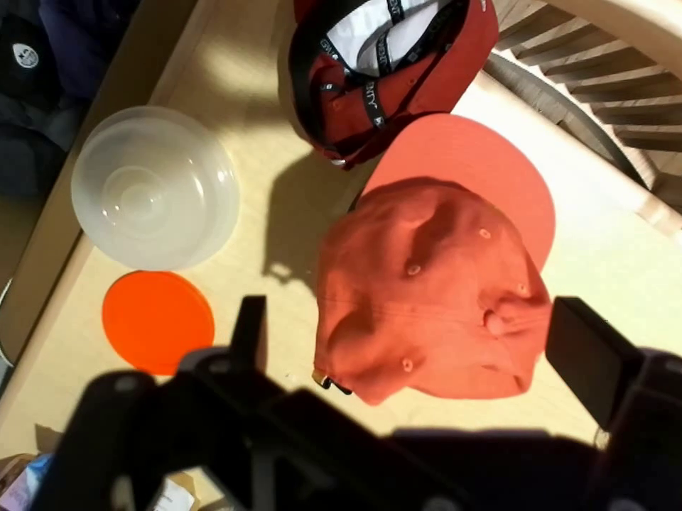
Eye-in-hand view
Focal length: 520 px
The depth of point (620, 214) exceeds that of point (614, 410) by 46.4 cm.
The depth of point (427, 165) exceeds that of the orange cap at (440, 299) by 10.9 cm.
The depth of point (532, 95) exceeds that of point (290, 197) by 16.5 cm.
The depth of point (142, 239) exceeds that of point (543, 215) by 11.7 cm.
